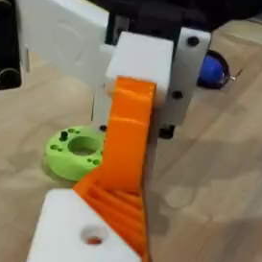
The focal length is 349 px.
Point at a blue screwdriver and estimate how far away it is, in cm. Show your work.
Position in the image: (212, 68)
Edge pixels: (210, 88), (221, 55)
Apparent size = sqrt((221 - 210)**2 + (88 - 55)**2) = 35 px
Real size ~ 6.2 cm
Depth = focal length * real size / apparent size = 349 * 6.2 / 35 = 61.8 cm
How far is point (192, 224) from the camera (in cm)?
37.0
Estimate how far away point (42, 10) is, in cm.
26.1
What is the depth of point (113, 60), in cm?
18.2
